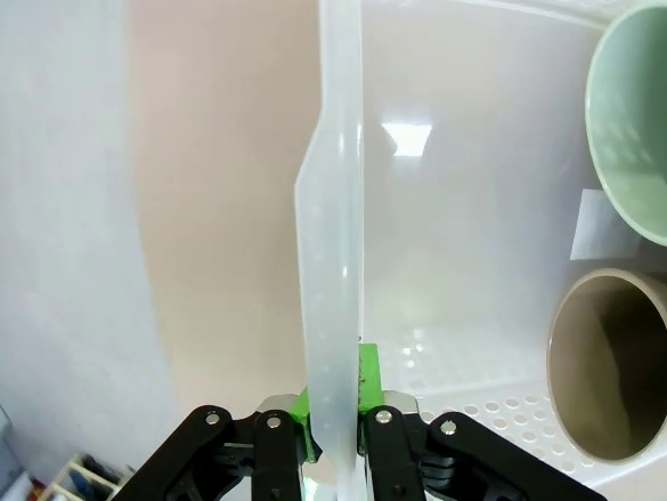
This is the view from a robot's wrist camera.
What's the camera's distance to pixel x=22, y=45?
I'd estimate 1187 millimeters.
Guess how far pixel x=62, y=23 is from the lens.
The camera is 1120 millimeters from pixel x=62, y=23.
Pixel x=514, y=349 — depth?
About 220 millimeters from the camera.
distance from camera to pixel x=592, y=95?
Around 141 millimeters.
